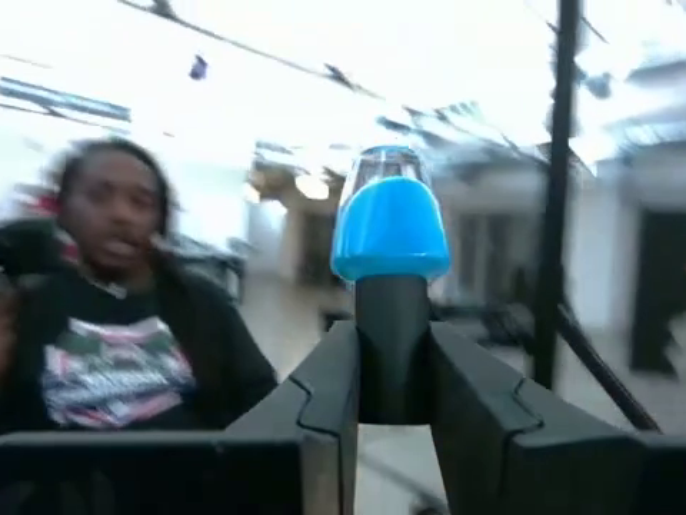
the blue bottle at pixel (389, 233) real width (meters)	0.022
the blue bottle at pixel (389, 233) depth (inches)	3.7
